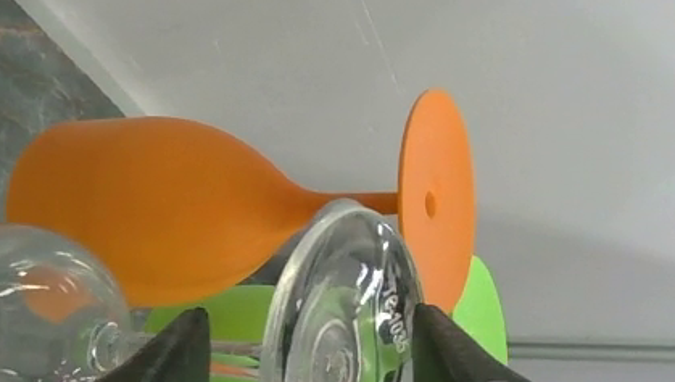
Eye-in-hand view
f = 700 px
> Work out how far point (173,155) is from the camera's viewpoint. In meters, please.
0.257 m
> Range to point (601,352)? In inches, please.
41.6 in
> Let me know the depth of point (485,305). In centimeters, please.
31.6 cm
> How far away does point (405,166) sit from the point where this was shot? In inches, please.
8.2 in
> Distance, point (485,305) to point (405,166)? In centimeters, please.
13.2 cm
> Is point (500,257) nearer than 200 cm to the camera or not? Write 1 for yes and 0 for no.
1
